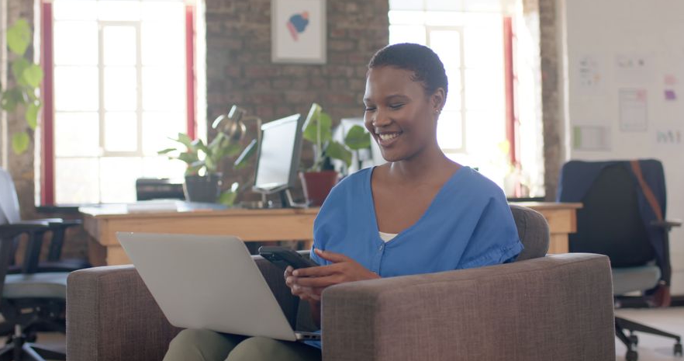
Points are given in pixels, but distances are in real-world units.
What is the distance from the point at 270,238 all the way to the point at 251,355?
1.70 m

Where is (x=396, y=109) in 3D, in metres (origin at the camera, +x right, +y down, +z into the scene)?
(0.11, -0.15, 1.69)

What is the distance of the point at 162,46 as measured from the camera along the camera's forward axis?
5.44 meters

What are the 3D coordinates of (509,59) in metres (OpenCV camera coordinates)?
(1.22, -0.88, 5.98)

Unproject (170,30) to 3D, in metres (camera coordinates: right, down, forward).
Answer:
(-1.15, -1.00, 5.44)

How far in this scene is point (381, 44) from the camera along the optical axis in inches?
216

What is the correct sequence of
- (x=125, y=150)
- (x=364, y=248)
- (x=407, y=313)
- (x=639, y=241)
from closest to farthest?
(x=407, y=313), (x=364, y=248), (x=639, y=241), (x=125, y=150)

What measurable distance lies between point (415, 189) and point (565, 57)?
425 centimetres

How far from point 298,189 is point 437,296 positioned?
13.2 ft

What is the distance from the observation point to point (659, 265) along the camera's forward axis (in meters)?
4.05

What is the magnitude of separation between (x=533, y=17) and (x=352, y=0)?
4.31ft

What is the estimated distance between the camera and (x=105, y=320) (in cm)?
176

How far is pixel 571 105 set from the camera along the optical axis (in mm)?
5654

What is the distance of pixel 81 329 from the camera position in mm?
1772

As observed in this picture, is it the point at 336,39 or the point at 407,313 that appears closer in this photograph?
the point at 407,313

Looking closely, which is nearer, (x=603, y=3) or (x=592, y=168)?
(x=592, y=168)

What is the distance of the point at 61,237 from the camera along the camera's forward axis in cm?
430

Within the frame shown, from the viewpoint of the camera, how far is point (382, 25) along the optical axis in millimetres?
5495

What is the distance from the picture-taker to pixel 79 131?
5.33m

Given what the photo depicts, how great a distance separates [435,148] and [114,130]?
13.1 ft

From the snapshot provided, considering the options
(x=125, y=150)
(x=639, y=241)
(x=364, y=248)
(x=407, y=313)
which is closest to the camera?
(x=407, y=313)

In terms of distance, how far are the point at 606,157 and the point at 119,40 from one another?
3.41 m

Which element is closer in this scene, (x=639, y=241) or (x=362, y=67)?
(x=639, y=241)
